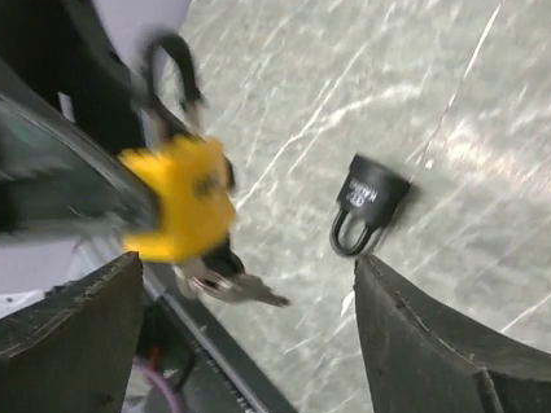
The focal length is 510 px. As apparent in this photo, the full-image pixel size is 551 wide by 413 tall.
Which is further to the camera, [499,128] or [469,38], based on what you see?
[469,38]

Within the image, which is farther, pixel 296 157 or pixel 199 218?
pixel 296 157

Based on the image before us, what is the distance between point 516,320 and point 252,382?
0.916ft

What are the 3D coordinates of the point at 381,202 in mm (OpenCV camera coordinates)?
(88, -3, 426)

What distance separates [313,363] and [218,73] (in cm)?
40.6

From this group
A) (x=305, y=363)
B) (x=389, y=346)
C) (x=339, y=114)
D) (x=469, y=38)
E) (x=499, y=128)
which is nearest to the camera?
(x=389, y=346)

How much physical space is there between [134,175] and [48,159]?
3.2 cm

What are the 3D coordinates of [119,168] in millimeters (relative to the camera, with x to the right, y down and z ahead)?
(-50, -12, 164)

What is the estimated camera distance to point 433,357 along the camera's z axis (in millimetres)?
79

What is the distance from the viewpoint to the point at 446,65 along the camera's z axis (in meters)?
0.437

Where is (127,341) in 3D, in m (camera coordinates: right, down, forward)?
(-0.038, 0.035, 0.131)

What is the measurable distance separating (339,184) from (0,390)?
0.439 meters

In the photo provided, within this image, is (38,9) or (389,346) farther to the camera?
(38,9)

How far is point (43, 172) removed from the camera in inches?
6.75

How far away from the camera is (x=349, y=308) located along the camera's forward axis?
0.457 m

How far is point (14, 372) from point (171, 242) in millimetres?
96

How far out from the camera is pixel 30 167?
6.78 inches

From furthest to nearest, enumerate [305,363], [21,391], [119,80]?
[305,363] > [119,80] > [21,391]

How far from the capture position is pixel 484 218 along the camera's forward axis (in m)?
0.387

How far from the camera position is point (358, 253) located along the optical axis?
45.0cm

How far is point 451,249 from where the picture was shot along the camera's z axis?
40.0cm

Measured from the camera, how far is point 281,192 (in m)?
0.550

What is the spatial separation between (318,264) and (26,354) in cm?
42.5
